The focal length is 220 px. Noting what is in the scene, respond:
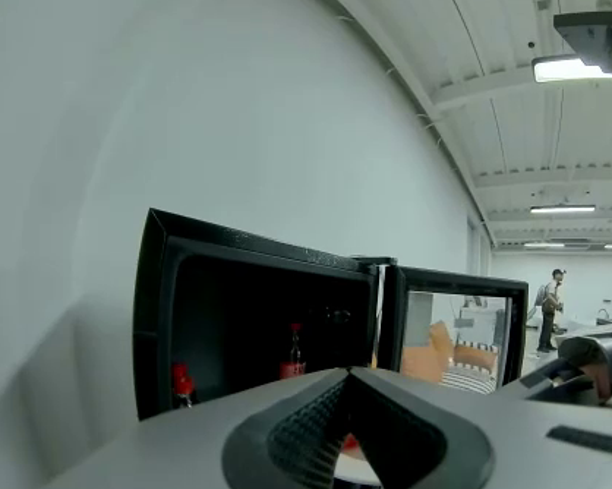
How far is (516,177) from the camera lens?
2.192m

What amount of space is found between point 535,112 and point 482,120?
0.566 meters

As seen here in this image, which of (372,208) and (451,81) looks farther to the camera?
(451,81)

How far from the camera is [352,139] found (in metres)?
1.150

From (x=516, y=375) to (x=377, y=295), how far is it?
0.418 m

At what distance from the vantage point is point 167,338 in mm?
187

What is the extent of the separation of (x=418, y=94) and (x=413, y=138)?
1.324 ft

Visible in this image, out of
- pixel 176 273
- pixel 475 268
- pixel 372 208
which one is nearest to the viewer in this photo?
pixel 176 273

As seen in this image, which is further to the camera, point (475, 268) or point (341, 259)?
point (475, 268)

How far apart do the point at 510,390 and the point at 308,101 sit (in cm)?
117.1

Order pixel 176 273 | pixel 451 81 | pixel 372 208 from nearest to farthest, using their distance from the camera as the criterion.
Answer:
pixel 176 273
pixel 372 208
pixel 451 81

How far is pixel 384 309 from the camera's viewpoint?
363mm

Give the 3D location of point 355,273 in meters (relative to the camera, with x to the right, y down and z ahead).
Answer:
(0.083, 0.049, 0.367)

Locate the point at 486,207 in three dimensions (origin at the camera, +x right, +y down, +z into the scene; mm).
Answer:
(3326, -750, 3260)

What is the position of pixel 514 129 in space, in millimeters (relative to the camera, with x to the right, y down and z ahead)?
(2184, -1312, 1601)

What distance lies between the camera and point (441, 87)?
5.143ft

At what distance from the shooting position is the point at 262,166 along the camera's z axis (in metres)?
0.821

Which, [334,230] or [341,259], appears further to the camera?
[334,230]

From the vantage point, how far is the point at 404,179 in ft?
5.002

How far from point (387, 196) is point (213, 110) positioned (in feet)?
3.561

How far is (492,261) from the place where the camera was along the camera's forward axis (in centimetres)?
364.8

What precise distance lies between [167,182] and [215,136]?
22.3 cm

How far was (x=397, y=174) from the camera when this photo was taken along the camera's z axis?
1.449 meters
